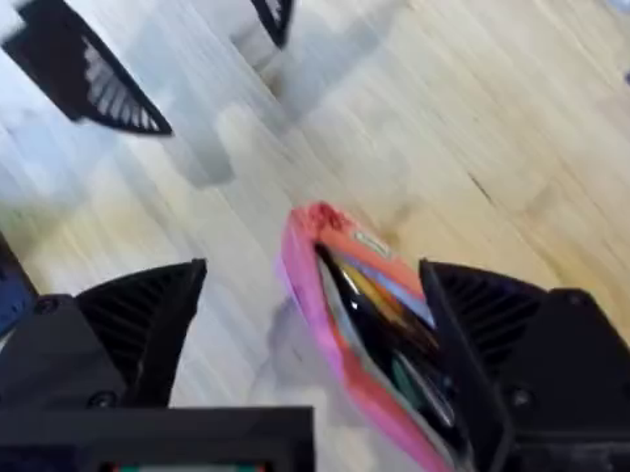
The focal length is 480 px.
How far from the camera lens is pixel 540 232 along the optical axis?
1.306ft

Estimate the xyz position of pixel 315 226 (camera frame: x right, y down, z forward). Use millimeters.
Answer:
(0, -7, 339)

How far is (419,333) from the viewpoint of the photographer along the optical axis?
35.9 centimetres

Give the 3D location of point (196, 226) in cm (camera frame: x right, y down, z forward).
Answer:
(-10.8, -0.9, 43.5)

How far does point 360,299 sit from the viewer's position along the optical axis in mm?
339

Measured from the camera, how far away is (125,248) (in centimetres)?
44.1

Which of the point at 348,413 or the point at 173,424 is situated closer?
the point at 173,424

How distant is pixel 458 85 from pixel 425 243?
0.463 feet

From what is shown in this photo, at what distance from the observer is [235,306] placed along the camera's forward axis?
42.3cm

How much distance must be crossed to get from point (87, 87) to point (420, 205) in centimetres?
26.8

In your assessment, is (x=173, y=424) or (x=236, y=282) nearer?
(x=173, y=424)

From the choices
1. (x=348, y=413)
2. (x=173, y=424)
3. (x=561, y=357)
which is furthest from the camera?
(x=348, y=413)

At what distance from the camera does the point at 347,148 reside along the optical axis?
16.70 inches

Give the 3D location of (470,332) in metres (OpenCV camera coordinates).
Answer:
(0.045, 0.028, 0.139)

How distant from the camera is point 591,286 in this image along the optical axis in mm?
390

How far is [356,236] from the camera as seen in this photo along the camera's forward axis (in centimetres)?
34.9

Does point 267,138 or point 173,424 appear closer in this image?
point 173,424

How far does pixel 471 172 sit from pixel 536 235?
2.89 inches

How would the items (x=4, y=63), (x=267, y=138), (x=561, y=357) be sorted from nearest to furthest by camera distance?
(x=561, y=357) → (x=267, y=138) → (x=4, y=63)

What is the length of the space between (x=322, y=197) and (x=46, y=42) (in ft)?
0.78

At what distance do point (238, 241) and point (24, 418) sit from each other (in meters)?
0.33

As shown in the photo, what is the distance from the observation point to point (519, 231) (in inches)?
15.75

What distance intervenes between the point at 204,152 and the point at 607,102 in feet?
1.15
